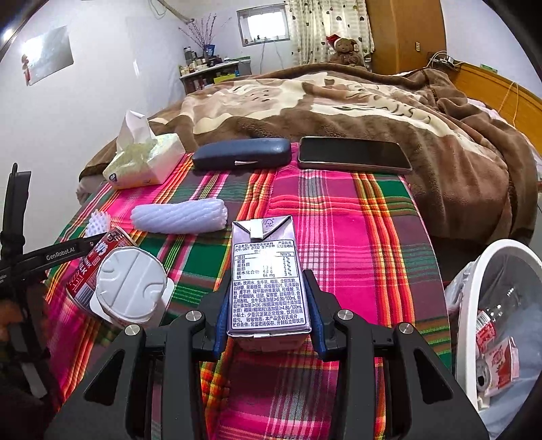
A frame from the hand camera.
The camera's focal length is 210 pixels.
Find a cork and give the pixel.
not in frame
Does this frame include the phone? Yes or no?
yes
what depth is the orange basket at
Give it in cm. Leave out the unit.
not in view
